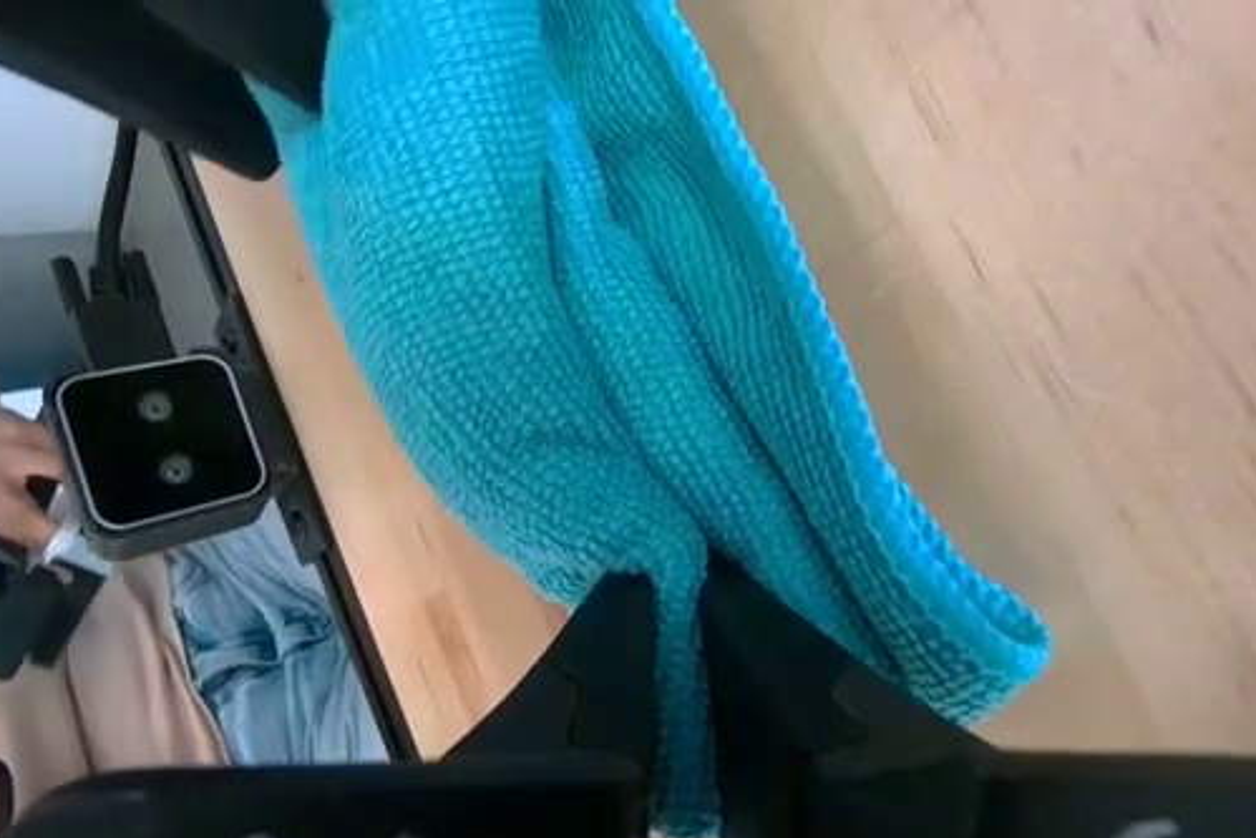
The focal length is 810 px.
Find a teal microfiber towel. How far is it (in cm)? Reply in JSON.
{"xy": [595, 343], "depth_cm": 10.4}
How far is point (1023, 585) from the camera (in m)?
0.097
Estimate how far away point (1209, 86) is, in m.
0.074
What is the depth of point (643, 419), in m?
0.102
